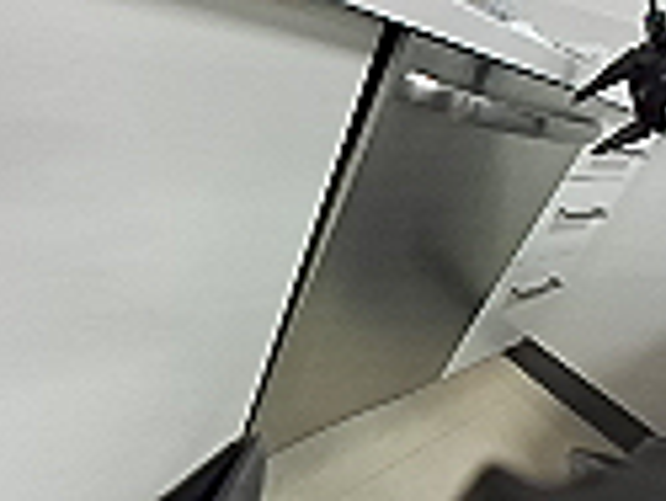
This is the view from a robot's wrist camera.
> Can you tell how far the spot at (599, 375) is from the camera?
1.47 meters
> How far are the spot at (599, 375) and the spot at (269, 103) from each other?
1.43 meters
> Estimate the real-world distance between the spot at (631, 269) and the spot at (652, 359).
0.26 meters
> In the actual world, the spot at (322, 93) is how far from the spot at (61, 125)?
0.24 meters
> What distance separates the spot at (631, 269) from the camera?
1.37 meters
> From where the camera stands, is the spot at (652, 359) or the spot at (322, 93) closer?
the spot at (322, 93)
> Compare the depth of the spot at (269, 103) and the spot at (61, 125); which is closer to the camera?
the spot at (61, 125)
